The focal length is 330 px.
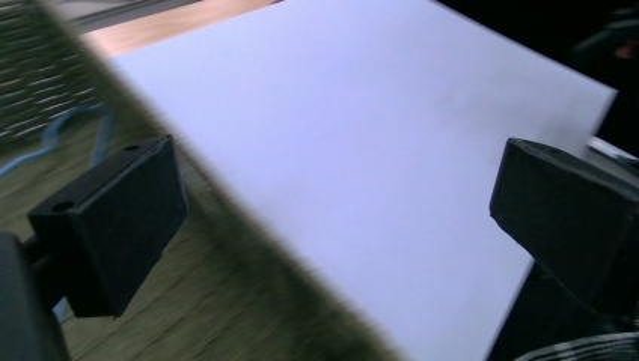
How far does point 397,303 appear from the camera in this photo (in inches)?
10.41

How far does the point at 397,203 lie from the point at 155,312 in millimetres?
229

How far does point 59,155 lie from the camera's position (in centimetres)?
29.7

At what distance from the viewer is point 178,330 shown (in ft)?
0.742

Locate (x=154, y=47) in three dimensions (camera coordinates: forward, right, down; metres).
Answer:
(0.421, -0.213, -0.173)

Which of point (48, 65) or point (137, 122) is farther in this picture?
point (48, 65)

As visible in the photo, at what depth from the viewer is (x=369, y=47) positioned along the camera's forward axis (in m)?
0.510

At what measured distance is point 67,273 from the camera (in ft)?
0.193

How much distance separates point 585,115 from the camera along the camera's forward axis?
1.602ft

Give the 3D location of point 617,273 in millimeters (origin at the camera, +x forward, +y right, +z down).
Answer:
(61, 56, 17)

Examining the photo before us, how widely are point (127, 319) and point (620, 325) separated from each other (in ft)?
1.362

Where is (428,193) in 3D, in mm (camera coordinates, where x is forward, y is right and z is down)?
(344, 117, 14)

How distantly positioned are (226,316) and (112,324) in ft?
0.251

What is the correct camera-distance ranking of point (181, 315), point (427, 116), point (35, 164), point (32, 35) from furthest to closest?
point (427, 116), point (35, 164), point (32, 35), point (181, 315)

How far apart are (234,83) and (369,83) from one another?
7.15 inches

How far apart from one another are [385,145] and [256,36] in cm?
25.7

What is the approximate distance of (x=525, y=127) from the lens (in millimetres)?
446

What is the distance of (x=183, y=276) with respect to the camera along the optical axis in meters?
0.249

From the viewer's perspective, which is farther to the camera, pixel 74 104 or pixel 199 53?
pixel 199 53

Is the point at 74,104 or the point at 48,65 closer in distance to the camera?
the point at 48,65

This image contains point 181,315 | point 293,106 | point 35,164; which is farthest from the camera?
point 293,106

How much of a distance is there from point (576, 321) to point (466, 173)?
0.568 feet

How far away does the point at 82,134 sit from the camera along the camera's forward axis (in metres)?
0.315
